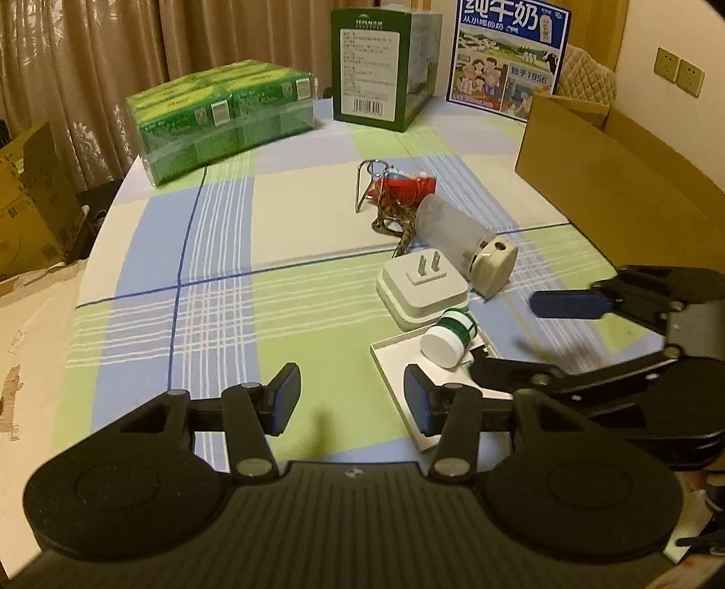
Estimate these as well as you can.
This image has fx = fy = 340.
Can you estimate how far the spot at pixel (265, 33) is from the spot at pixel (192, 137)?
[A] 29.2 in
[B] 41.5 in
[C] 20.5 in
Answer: [B]
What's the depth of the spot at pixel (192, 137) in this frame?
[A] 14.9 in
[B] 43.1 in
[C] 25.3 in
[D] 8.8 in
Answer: [A]
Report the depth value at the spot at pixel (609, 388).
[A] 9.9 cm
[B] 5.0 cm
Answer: [A]
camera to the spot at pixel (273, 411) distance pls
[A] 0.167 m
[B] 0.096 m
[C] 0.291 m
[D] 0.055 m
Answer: [B]
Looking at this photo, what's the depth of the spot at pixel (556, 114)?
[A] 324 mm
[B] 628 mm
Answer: [A]
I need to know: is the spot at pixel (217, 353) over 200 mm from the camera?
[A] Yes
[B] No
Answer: [A]
